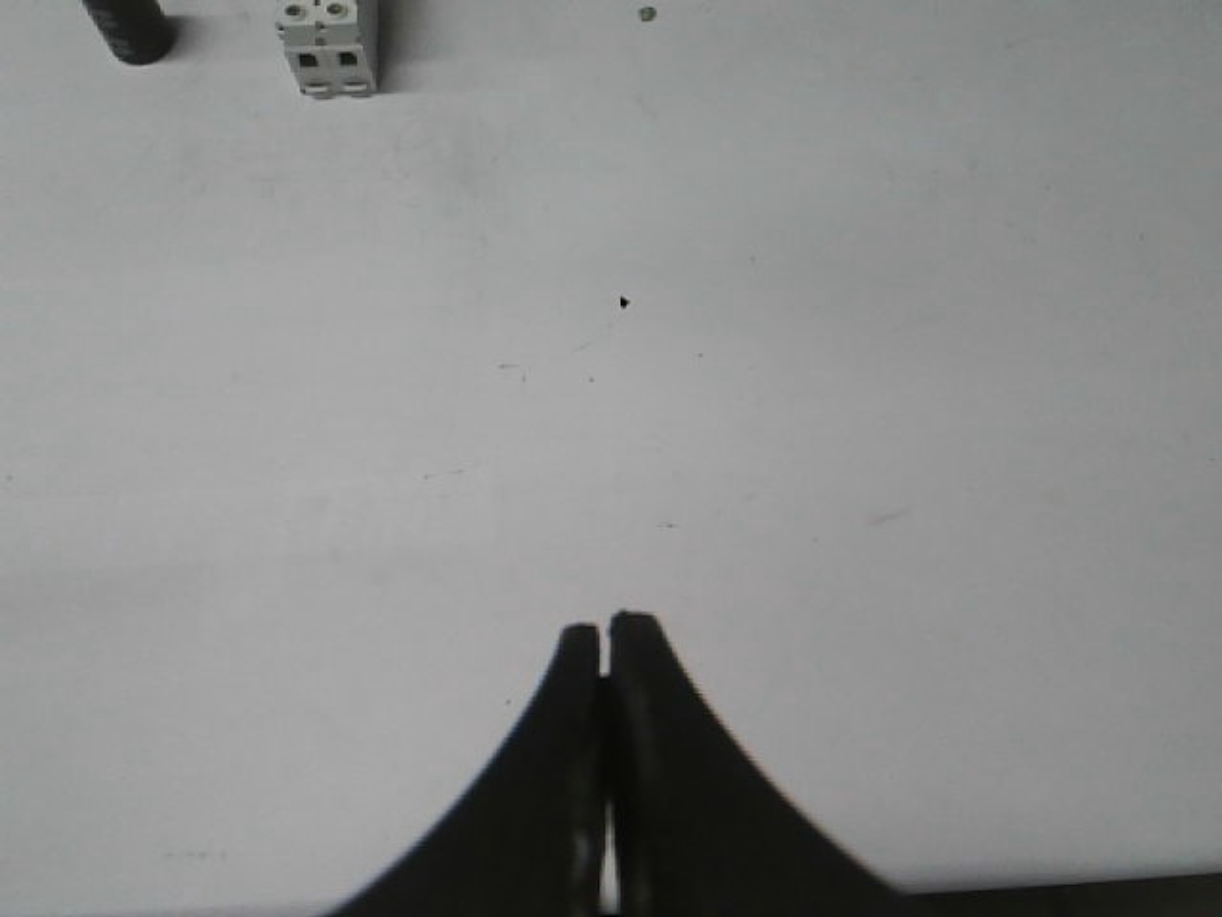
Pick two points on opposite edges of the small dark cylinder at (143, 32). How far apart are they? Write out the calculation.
Actual size ≈ 3.1 cm
Opposite edges: (102, 32), (172, 32)
Size in pixels = 172 - 102 = 70 px
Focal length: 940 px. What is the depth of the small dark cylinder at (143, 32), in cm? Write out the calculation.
Distance = focal length × actual size / size in pixels = 940 × 3.1 / 70 = 41.6 cm
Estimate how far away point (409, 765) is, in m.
0.324
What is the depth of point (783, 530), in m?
0.361
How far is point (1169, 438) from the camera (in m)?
0.380
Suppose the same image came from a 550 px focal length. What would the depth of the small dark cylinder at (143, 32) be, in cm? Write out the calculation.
Distance = focal length × actual size / size in pixels = 550 × 3.1 / 70 = 24.4 cm
